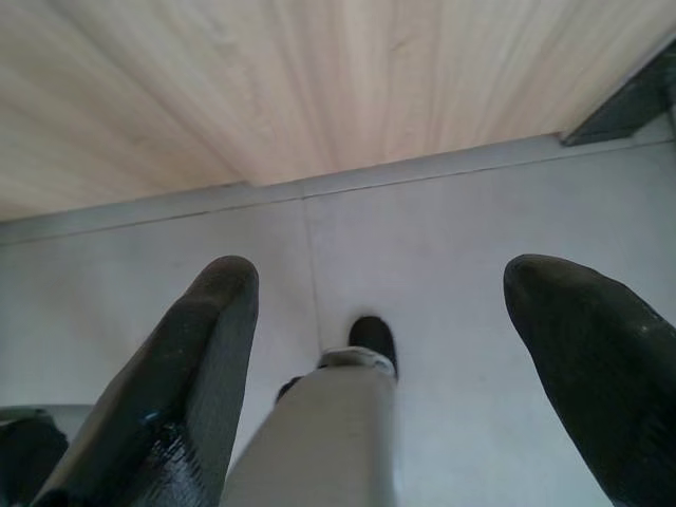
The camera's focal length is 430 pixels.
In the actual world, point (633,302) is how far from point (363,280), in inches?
23 in

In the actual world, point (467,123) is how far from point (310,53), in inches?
10 in

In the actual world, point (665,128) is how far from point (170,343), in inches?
30 in

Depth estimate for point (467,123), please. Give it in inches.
20 in

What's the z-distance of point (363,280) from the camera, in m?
0.64 m

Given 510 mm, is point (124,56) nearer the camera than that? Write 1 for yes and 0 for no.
1

